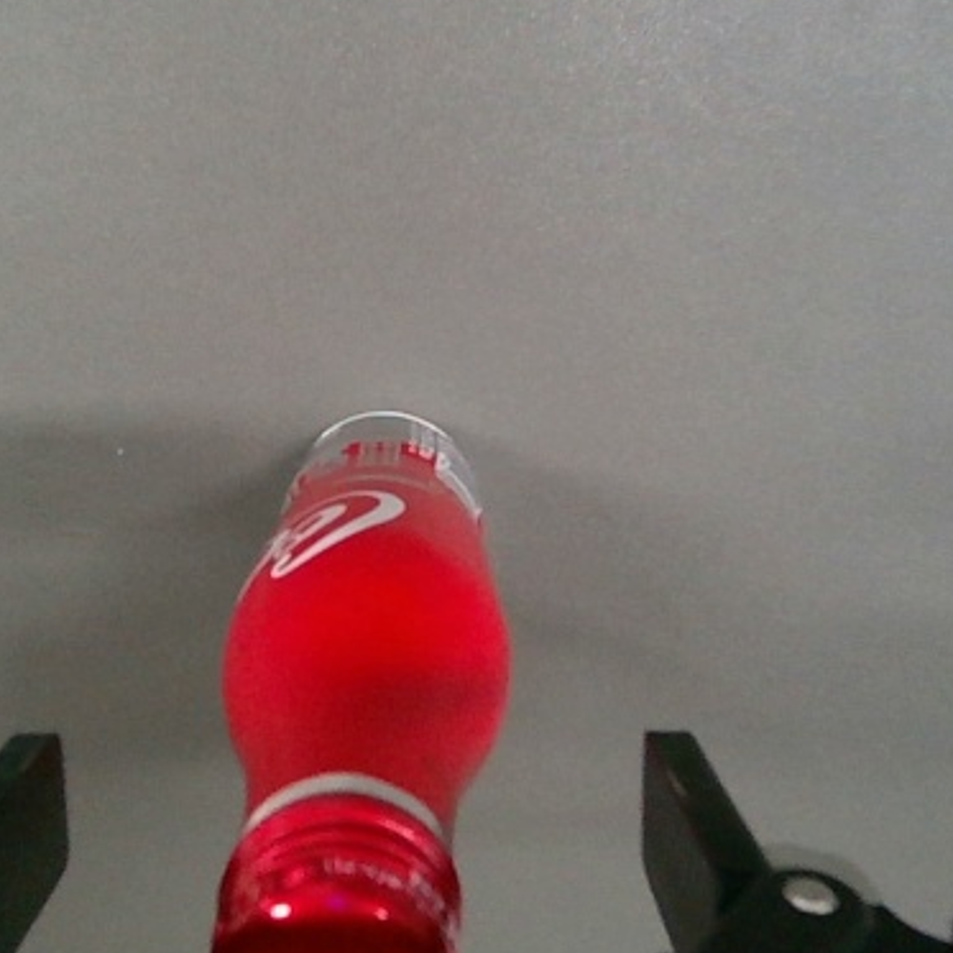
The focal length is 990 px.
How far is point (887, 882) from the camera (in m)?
0.305
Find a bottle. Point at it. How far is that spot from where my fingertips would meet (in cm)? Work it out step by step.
Where the fingertips would meet: pixel (343, 751), depth: about 15.5 cm
Bottle: pixel (364, 655), depth: about 15.4 cm
Ahead = object depth - fingertip depth = 15.4 - 15.5 = -0.1 cm
Right of the fingertips: about 0.3 cm
Down from the fingertips: about -1.5 cm
Straight-line distance = sqrt(ahead^2 + right^2 + down^2) = sqrt((-0.1)^2 + 0.3^2 + (-1.5)^2) = 1.5 cm
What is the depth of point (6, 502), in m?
0.284
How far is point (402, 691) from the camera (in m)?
0.151
